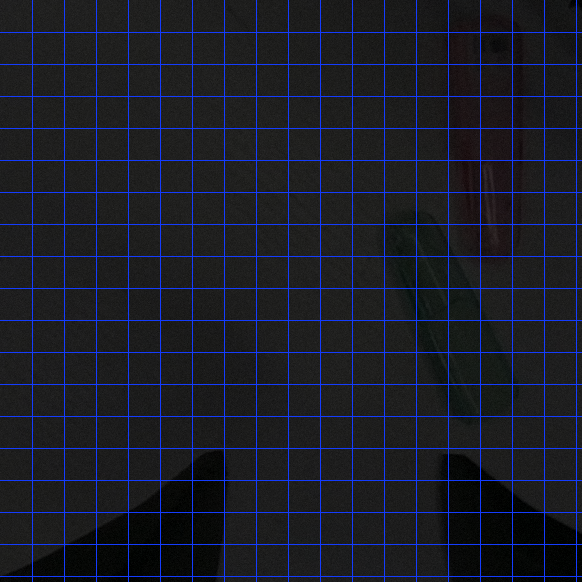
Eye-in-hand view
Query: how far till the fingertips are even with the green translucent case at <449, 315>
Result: Roughly 9.6 cm.
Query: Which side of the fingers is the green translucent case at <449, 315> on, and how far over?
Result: Right 4.4 cm.
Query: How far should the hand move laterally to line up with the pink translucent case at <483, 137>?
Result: Right 5.4 cm.
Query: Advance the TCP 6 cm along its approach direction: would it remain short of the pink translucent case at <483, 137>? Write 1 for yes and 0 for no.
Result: 1
